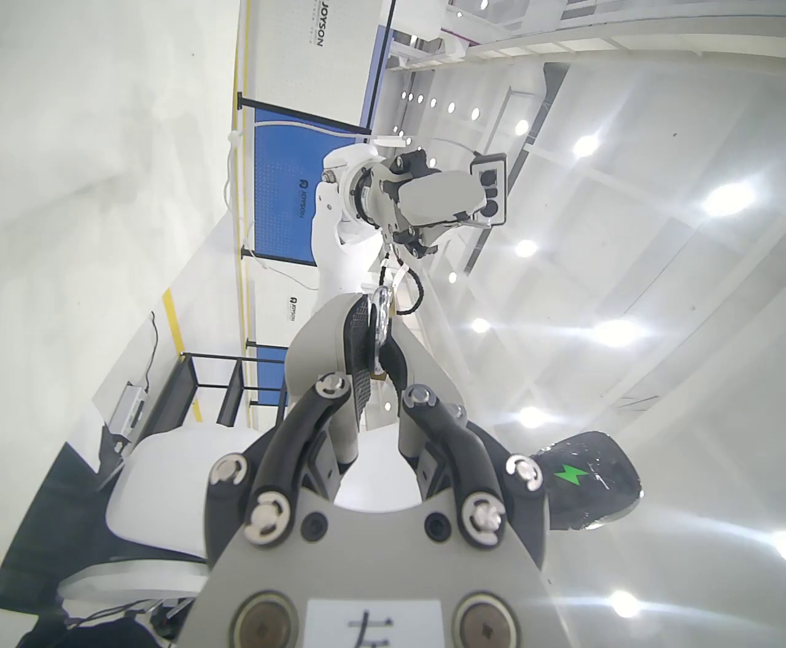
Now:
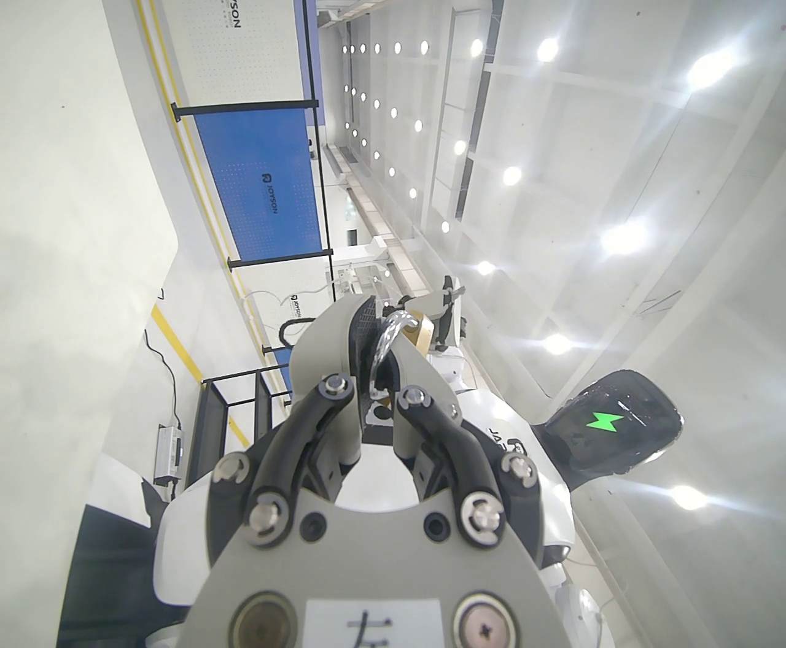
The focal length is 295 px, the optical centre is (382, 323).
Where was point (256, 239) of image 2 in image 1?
[275, 236]
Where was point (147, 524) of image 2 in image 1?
[96, 469]
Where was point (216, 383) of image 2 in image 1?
[194, 359]
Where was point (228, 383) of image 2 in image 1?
[206, 363]
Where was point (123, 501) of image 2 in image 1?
[81, 437]
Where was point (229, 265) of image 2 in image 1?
[242, 252]
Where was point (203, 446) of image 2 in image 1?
[162, 417]
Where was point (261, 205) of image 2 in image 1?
[290, 207]
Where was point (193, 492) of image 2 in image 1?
[168, 437]
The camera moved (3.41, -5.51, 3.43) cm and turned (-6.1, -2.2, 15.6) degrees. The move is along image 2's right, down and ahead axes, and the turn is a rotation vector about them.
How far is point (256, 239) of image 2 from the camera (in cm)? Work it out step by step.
Same point in image 1: (275, 236)
Lens distortion: small
Corrected for the turn = (275, 236) rotated by (6.1, 2.2, -15.6) degrees = (260, 234)
Disparity in y = 234 − 239 = -5 px, too small to triangulate
Depth ≈ 302.0 cm
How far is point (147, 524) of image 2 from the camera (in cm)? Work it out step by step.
Same point in image 1: (96, 469)
Lens distortion: too large to triangulate
Depth ≈ 71.1 cm
